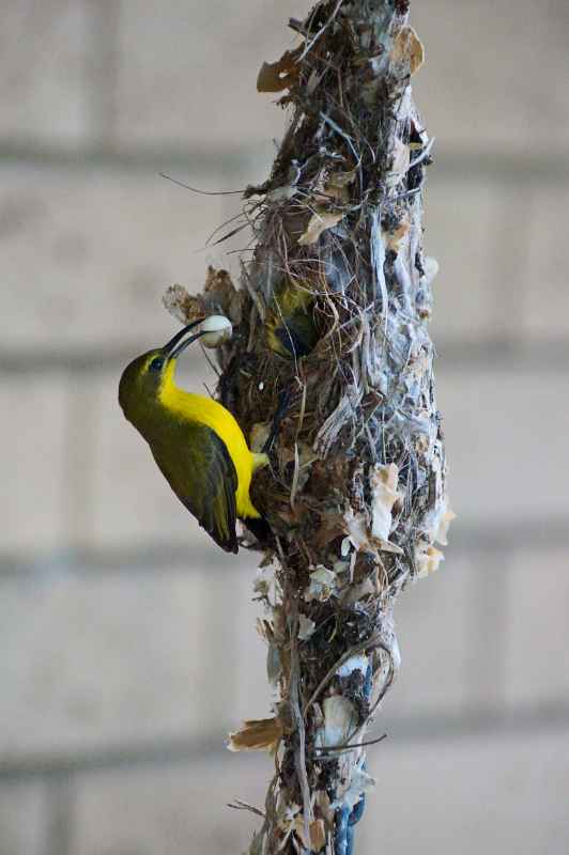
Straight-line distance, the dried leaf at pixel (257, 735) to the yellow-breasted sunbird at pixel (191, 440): 10.4 cm.
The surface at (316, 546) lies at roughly 54.6 cm from the camera.
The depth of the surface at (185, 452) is 57.5 cm.
